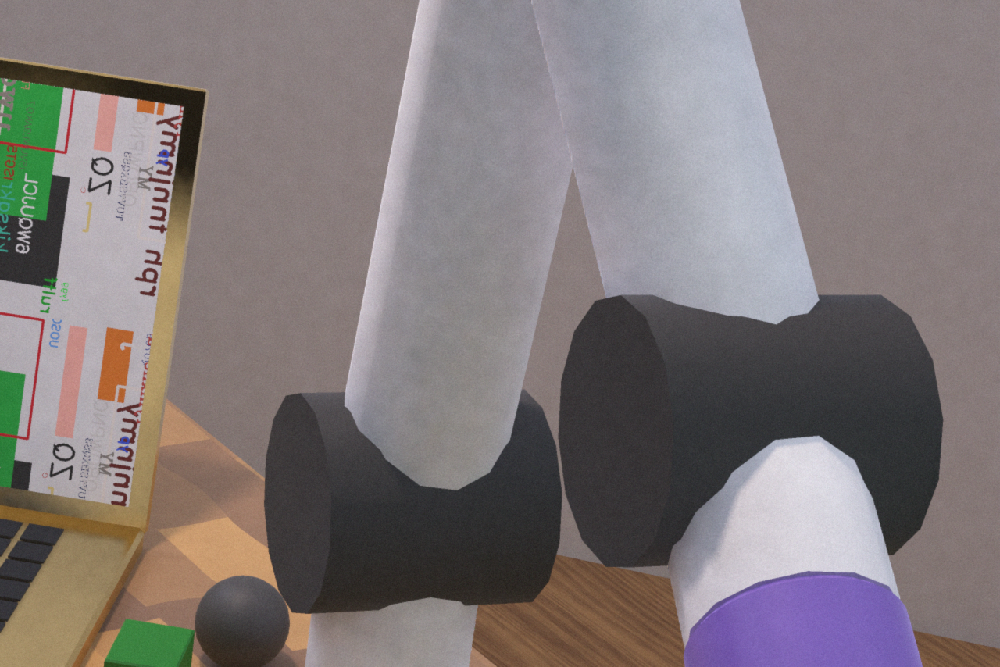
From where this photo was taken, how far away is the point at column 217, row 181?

Approximately 324 cm

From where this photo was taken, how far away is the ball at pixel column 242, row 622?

Approximately 102 cm

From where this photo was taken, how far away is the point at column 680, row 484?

Approximately 68 cm

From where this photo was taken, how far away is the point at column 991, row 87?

Approximately 299 cm

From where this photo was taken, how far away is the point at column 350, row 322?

Approximately 326 cm

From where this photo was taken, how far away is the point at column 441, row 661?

Approximately 89 cm

